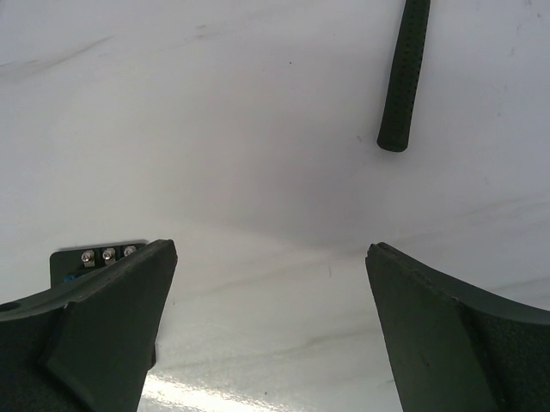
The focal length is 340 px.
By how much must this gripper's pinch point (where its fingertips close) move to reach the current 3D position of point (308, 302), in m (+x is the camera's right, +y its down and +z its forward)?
(0.026, 0.045, 0.077)

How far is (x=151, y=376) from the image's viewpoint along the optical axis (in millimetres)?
228

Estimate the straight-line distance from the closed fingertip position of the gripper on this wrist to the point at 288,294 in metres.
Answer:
0.089

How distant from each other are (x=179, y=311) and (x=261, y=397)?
0.080 metres

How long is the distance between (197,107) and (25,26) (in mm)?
154

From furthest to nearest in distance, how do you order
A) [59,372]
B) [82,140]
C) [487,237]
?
[82,140]
[487,237]
[59,372]

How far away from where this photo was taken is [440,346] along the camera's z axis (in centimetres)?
8.5

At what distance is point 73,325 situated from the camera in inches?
2.94

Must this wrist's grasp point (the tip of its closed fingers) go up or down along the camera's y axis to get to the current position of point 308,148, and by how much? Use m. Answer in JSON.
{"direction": "up", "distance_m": 0.060}

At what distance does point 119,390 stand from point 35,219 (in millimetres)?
201

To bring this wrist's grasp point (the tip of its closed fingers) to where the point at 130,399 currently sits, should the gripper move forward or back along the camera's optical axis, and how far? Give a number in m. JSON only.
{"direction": "back", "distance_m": 0.044}

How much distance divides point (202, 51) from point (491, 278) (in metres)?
0.256

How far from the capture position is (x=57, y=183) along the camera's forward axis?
0.804ft

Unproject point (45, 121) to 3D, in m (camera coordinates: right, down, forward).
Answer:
(-0.174, -0.065, 0.250)

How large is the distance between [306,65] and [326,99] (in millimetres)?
29

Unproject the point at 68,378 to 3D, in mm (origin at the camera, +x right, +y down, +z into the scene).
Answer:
(-46, 38, 73)

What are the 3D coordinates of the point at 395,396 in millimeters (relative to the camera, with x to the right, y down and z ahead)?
(77, 122, 217)

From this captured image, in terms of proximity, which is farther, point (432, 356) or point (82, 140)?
point (82, 140)

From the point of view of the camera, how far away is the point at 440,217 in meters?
0.225

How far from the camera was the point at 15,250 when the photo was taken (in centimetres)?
24.2

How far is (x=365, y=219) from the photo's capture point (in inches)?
8.99

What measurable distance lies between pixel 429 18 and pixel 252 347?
26.1cm

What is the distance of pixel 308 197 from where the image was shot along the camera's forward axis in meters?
0.232

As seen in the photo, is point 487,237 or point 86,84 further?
point 86,84

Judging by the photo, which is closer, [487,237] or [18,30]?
[487,237]

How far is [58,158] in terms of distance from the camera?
9.71 inches

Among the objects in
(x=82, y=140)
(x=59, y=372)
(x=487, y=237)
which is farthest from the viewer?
(x=82, y=140)
